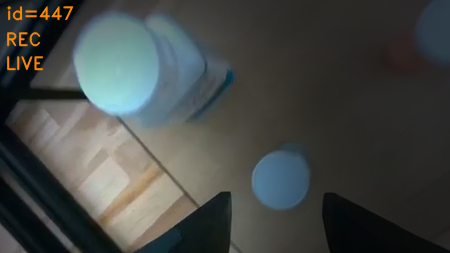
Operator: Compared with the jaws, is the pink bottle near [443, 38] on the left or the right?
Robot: right
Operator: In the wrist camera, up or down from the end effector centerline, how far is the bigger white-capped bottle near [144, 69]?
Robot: 2.0 in up
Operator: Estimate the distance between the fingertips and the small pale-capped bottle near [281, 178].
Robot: 0.9 in
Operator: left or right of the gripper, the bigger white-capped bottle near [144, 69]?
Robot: left
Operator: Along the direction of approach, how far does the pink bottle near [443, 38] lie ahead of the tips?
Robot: 0.8 in
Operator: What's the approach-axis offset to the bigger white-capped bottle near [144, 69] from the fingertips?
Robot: 0.7 in
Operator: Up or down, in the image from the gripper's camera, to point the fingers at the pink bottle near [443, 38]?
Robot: up
